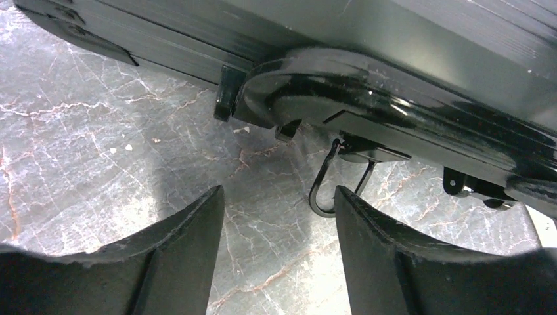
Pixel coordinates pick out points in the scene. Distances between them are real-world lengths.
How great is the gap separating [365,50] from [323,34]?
1.2 cm

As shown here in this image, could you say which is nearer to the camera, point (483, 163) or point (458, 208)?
point (483, 163)

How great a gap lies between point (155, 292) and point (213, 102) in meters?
0.108

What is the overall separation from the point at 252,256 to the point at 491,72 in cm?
13.3

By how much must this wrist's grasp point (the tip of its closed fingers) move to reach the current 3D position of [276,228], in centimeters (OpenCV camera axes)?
(-0.2, 2.1, 1.1)

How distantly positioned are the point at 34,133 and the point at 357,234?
0.152 meters

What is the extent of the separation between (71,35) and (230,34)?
0.267 ft

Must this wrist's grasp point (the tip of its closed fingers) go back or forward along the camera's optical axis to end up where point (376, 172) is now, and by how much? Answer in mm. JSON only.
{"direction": "forward", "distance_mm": 29}

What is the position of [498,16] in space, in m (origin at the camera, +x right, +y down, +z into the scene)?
(0.061, -0.041, 0.080)

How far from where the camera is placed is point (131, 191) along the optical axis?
0.142 metres

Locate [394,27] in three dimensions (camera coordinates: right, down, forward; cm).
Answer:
(2.9, -3.3, 7.2)

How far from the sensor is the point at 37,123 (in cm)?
13.3

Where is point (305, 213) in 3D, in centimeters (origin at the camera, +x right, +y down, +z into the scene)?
(1.3, 3.2, 16.5)

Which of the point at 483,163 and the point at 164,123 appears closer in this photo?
the point at 483,163

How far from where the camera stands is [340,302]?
6.61 inches

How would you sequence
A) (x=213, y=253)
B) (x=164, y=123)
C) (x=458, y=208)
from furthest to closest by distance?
(x=458, y=208) → (x=164, y=123) → (x=213, y=253)

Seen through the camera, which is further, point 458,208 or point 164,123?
point 458,208

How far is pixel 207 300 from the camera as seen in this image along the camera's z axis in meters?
0.109

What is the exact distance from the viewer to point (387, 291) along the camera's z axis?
0.073 metres

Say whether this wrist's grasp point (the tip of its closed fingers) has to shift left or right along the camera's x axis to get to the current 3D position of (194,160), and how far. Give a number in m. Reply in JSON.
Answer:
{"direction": "left", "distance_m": 0.045}

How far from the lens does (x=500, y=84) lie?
82 mm

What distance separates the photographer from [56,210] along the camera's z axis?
13.3 cm

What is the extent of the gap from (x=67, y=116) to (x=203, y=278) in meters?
0.104

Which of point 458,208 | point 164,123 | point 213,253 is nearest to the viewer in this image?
point 213,253

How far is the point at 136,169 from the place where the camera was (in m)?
0.143

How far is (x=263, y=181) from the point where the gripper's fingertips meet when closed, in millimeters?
15

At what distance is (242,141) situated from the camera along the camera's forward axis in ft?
0.516
